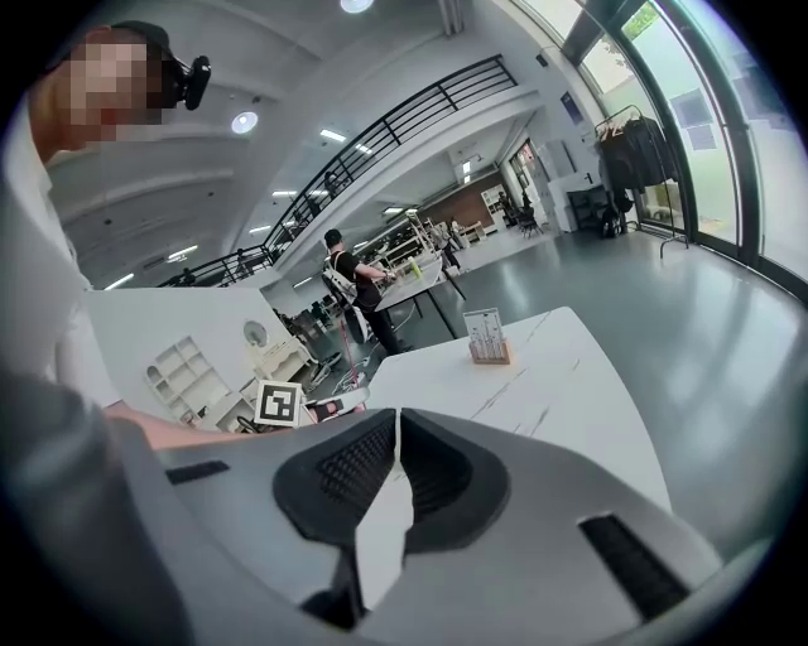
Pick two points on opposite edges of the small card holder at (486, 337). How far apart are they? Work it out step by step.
Actual size ≈ 8.9 cm
Opposite edges: (469, 341), (503, 335)
Size in pixels = √((503 - 469)² + (341 - 335)²) = 35 px
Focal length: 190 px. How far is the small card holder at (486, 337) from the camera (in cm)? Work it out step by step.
Depth = focal length × actual size / size in pixels = 190 × 8.9 / 35 = 48.3 cm
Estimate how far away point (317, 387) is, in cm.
271.9
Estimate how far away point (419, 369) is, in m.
0.62
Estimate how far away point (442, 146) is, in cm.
259.6
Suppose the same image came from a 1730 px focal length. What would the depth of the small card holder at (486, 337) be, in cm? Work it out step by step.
Depth = focal length × actual size / size in pixels = 1730 × 8.9 / 35 = 439.9 cm
